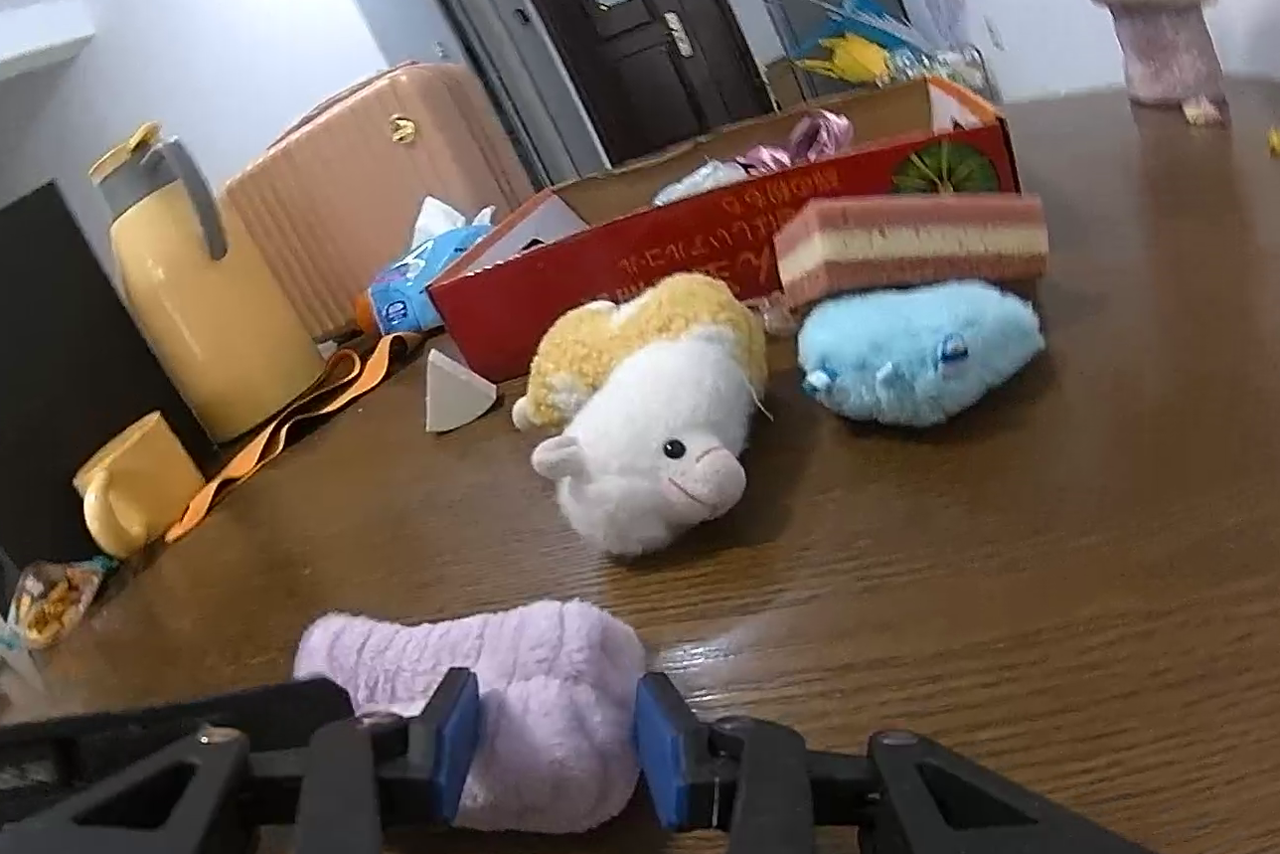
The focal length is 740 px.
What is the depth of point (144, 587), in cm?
44.8
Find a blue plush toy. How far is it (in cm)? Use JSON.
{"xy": [919, 355], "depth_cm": 20.4}
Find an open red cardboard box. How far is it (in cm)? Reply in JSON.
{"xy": [656, 256], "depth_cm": 34.9}
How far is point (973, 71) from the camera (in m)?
1.52
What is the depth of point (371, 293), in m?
0.61
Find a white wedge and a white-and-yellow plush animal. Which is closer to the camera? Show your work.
White wedge: at (457, 395), depth: about 40.0 cm
White-and-yellow plush animal: at (646, 434), depth: about 21.8 cm
Comparison: 21.8 < 40.0
Closer to the camera: white-and-yellow plush animal
